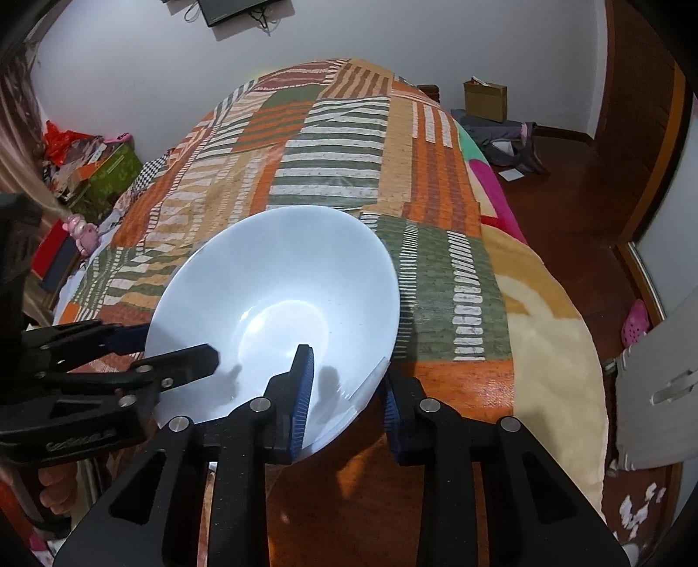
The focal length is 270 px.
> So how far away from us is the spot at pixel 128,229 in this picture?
Its depth is about 0.326 metres.
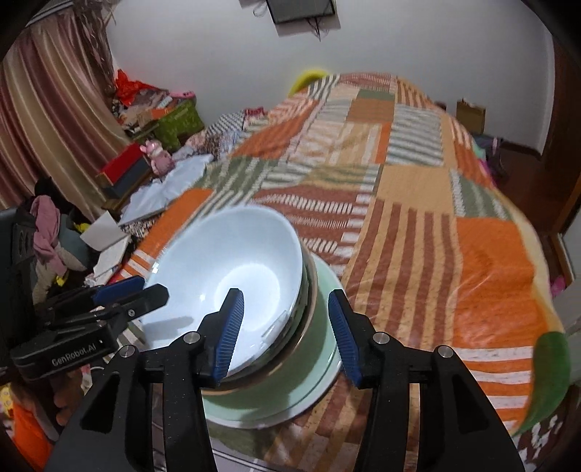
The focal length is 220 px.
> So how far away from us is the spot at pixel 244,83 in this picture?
Its depth is about 1.373 metres.
